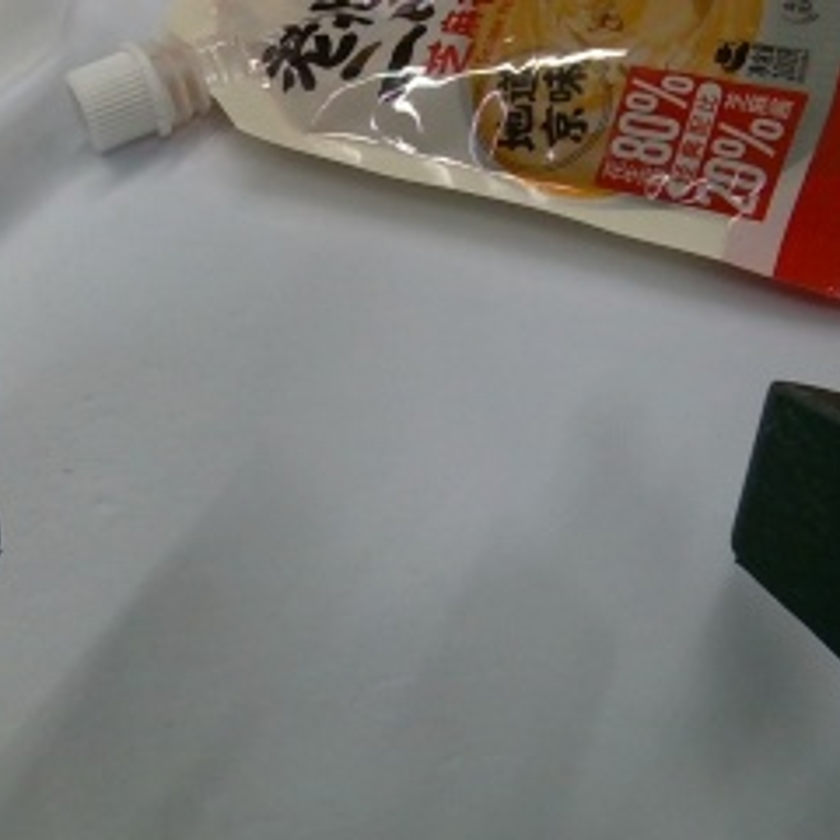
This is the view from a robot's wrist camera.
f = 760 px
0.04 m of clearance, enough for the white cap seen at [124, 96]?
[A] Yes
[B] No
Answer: [A]
